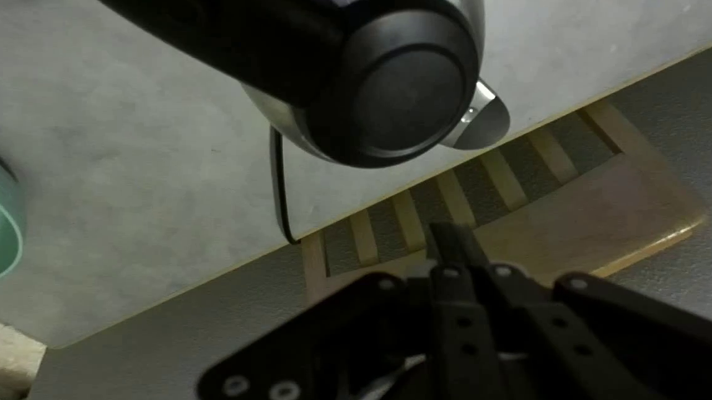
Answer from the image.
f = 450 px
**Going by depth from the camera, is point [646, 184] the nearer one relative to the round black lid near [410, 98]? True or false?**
False

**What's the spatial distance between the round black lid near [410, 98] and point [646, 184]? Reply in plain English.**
The distance separating the round black lid near [410, 98] and point [646, 184] is roughly 393 millimetres.

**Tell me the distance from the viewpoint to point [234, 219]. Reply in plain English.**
The camera is separated from point [234, 219] by 526 millimetres.

